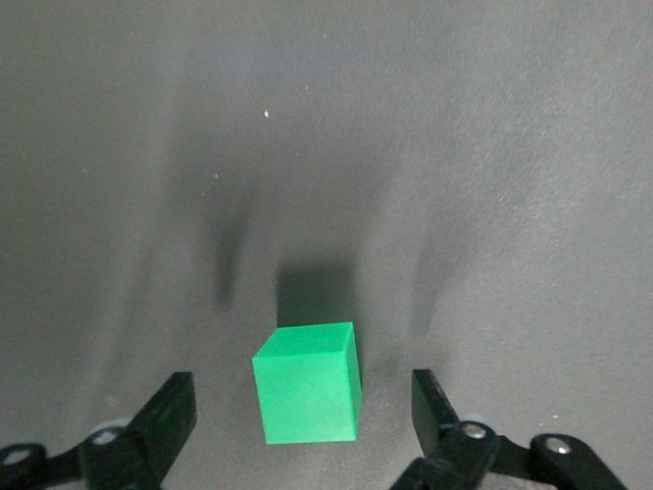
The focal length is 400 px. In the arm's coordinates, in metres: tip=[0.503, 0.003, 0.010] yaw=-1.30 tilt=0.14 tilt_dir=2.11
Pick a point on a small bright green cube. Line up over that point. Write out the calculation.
Small bright green cube: at (307, 375)
Where the gripper would land: (304, 398)
Error right in the image ≈ 0.005 m
Error up in the image ≈ 0.018 m
Image right, in the arm's axes = (cos(yaw), sin(yaw)) = (cos(-1.30), sin(-1.30)) = (0.267, -0.964)
Image up, in the arm's axes = (-sin(yaw), cos(yaw)) = (0.964, 0.267)
Move = error right × image right + error up × image up = 0.005 × (0.267, -0.964) + 0.018 × (0.964, 0.267) = (0.019, 0.000) m
New position = tip + move = (0.503, 0.003) + (0.019, 0.000) = (0.522, 0.003) m
Distance to move = √(0.019² + 0.000²) = 0.019 m
Lined up already (within 0.02 m)? 0.019 < 0.02, so yes
